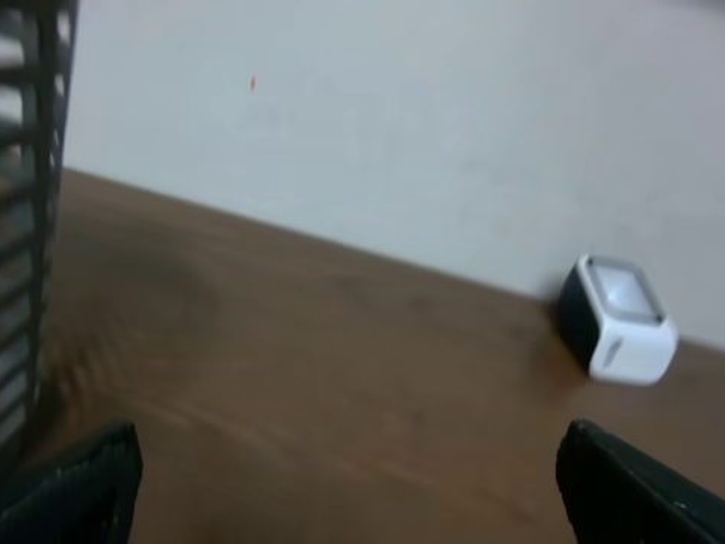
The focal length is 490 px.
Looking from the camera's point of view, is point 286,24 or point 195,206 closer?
point 286,24

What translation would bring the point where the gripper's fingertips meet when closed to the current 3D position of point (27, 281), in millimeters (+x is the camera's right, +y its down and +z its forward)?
(-143, -30, 115)

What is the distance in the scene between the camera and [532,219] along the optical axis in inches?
23.83

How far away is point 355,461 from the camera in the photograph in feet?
1.12

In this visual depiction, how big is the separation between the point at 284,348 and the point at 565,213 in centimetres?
38.2

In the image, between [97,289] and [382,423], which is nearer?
[382,423]

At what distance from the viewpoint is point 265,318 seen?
46.0cm

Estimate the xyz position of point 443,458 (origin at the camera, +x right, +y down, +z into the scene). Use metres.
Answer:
(0.059, 0.138, 0.364)

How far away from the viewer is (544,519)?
340 mm

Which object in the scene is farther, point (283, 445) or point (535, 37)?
point (535, 37)

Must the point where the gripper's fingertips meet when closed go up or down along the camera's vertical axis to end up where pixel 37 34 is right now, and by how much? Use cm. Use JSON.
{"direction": "up", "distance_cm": 11.7}

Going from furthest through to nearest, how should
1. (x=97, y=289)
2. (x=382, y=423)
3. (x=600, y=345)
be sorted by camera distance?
(x=600, y=345), (x=97, y=289), (x=382, y=423)

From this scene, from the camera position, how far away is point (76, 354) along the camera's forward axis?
14.15 inches

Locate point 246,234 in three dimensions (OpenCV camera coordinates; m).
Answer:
(-0.142, -0.045, 0.598)

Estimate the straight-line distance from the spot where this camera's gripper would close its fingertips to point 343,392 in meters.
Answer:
0.31

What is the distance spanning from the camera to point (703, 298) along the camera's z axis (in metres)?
0.64

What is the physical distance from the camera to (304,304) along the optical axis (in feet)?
1.62

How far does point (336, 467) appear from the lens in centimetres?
33.2

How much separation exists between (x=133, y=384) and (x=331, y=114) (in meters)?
0.37

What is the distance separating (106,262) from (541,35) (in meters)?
0.50

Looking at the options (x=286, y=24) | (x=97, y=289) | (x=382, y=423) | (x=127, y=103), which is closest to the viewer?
(x=382, y=423)

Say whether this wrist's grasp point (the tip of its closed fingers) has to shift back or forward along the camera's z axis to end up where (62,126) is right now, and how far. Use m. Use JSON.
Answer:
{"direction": "forward", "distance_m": 0.104}

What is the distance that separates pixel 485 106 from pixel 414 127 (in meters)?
0.08

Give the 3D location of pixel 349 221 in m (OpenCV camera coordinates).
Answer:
(-0.017, -0.065, 0.629)

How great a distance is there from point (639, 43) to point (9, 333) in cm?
59.3

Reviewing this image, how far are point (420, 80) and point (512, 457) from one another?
39.3 cm

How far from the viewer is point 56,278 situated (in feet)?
1.41
